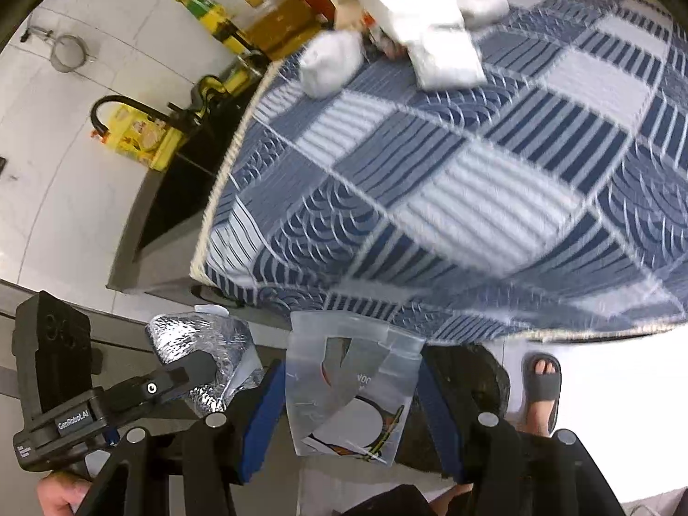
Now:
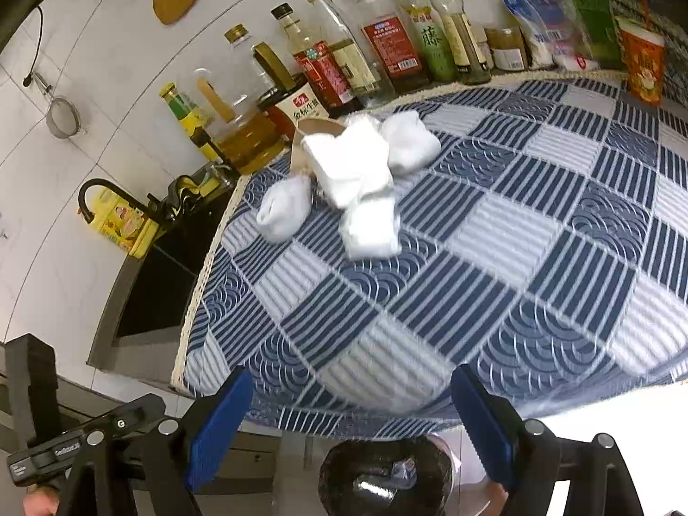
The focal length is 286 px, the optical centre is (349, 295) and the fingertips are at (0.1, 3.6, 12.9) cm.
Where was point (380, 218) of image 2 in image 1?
[459, 45]
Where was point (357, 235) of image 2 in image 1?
[434, 57]
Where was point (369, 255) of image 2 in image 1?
[448, 82]
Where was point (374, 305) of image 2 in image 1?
[461, 133]
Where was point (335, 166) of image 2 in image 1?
[397, 2]
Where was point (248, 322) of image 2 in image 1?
[289, 178]
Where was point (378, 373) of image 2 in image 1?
[481, 204]
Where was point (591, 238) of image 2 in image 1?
[681, 111]
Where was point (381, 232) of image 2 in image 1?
[462, 58]
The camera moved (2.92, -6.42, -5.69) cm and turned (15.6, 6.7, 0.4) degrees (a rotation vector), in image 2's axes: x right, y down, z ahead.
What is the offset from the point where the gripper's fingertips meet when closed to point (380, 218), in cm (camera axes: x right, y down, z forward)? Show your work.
In image 1: (459, 45)
Lens distortion: too large to triangulate
Depth ≈ 22.4 cm
Right of the camera ≈ 2.5 cm
Down from the camera ≈ -6.2 cm
From the fingertips = (right, down, depth) - fingertips = (2.5, -6.2, 22.4) - (0.1, 3.6, 12.9) = (2.4, -9.8, 9.5) cm
Between the fingers? no
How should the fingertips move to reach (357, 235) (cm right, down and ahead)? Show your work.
In image 1: (434, 57)
Lens distortion: too large to triangulate
Depth ≈ 22.7 cm
Right of the camera = (x - centre x) * depth / focal length = (357 - 349) * 22.7 / 286 = 0.6 cm
Down from the camera = (y - centre y) * depth / focal length = (235 - 295) * 22.7 / 286 = -4.8 cm
From the fingertips = (right, down, depth) - fingertips = (0.6, -4.8, 22.7) - (0.1, 3.6, 12.9) = (0.5, -8.4, 9.8) cm
Between the fingers? no
